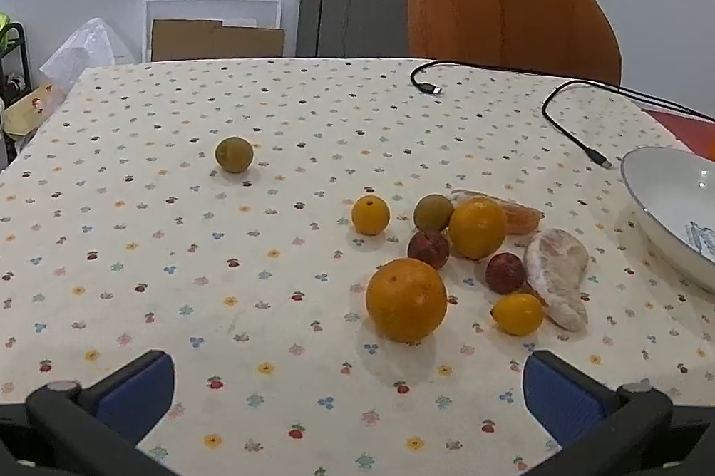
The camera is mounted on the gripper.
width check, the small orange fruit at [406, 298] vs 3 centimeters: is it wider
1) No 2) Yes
2
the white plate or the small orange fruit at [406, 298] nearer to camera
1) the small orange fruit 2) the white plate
1
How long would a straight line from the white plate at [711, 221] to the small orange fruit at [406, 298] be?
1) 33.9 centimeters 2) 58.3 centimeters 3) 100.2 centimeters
1
